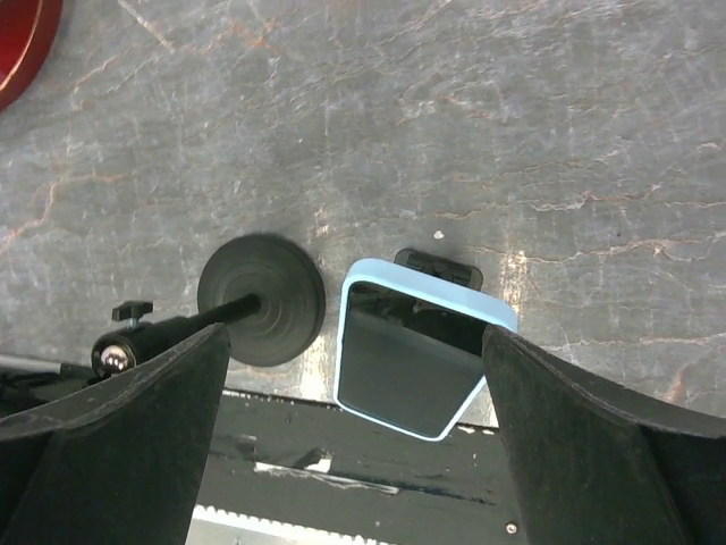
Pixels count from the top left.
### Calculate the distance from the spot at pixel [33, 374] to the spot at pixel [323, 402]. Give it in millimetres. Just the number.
295

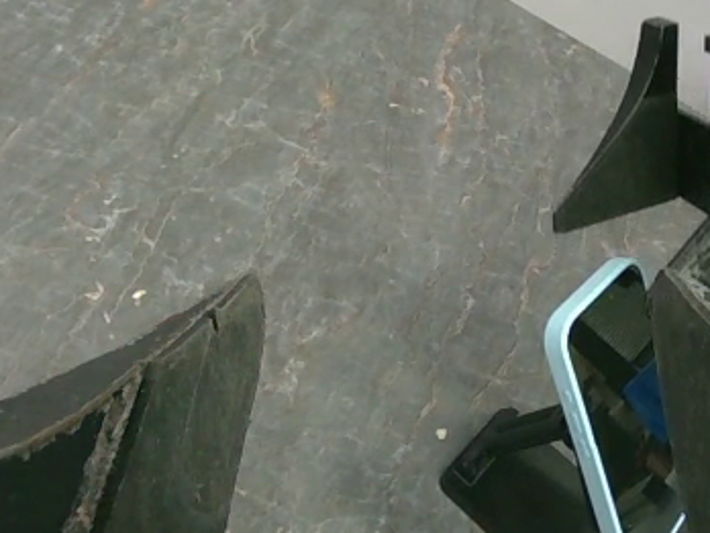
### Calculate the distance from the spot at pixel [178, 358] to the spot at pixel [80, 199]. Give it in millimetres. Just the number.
463

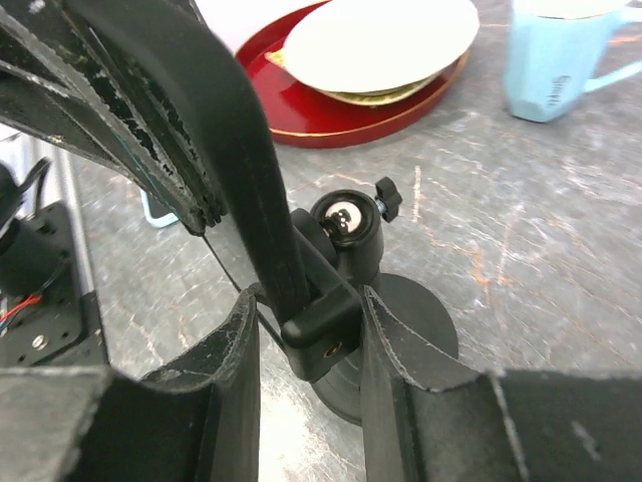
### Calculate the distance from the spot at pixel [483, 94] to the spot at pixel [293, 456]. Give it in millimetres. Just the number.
401

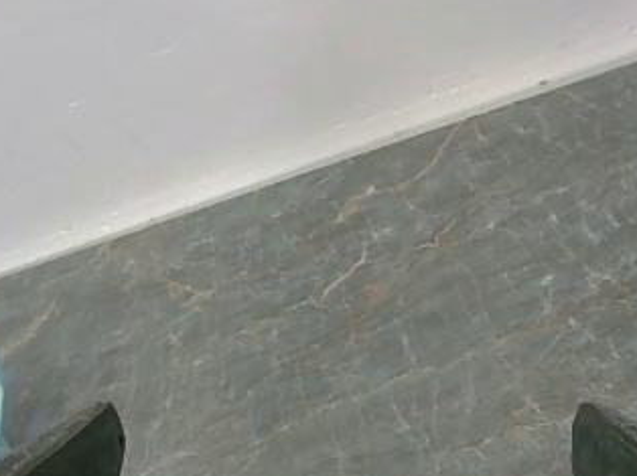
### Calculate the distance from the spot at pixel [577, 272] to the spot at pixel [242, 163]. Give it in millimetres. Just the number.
308

